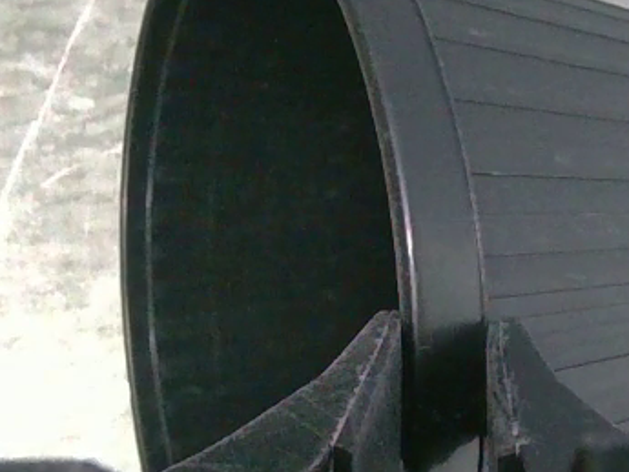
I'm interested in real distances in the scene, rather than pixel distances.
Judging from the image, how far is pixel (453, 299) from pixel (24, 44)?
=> ~11.2 inches
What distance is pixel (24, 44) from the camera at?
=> ~14.3 inches
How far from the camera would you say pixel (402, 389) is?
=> ~5.3 inches
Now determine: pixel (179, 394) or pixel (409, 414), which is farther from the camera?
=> Pixel (179, 394)
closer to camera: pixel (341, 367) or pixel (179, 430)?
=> Pixel (341, 367)
